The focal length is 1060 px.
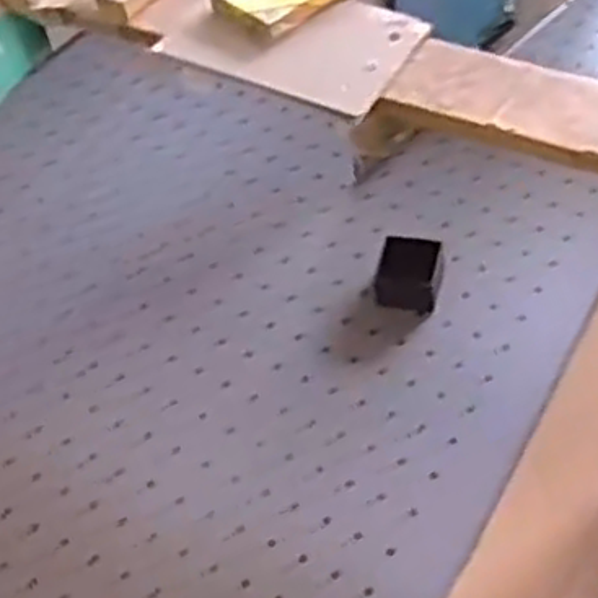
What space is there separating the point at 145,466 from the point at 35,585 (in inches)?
4.17

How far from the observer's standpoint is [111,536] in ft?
2.46

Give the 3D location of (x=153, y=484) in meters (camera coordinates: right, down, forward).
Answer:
(-0.100, 0.130, 0.773)

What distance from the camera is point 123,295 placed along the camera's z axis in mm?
890

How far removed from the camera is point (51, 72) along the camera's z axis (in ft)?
3.56

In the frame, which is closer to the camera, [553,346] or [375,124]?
[553,346]

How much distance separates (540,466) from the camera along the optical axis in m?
0.72

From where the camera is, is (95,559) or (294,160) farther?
(294,160)

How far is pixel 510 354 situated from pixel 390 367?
3.68 inches

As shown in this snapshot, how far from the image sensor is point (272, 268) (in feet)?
2.92

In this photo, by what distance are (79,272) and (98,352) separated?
8.9cm

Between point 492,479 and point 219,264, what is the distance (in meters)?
0.30

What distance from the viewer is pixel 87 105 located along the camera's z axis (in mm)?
1049

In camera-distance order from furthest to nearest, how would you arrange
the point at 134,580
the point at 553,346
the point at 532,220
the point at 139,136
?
1. the point at 139,136
2. the point at 532,220
3. the point at 553,346
4. the point at 134,580

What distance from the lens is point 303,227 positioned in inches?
36.10

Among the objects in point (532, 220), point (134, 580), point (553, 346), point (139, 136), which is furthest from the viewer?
point (139, 136)

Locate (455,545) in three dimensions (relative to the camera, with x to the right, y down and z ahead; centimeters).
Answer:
(10.5, 16.4, 71.2)

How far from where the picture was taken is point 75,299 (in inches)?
35.05

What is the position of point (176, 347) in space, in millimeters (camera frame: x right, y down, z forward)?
(-94, 37, 846)

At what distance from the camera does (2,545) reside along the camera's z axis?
75.2 centimetres

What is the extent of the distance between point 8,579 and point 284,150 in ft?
1.43

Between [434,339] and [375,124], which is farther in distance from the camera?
[375,124]

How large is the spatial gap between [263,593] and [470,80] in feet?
1.22
